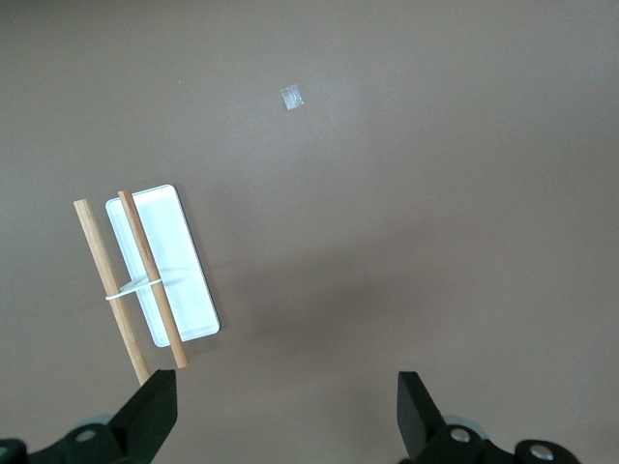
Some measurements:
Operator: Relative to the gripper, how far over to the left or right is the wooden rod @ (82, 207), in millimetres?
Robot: Roughly 257 mm to the left.
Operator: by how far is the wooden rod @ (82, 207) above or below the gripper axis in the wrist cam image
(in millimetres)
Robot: That's 72 mm up, gripper frame.
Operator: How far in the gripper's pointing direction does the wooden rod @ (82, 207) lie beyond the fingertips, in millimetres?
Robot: About 273 mm along the axis.
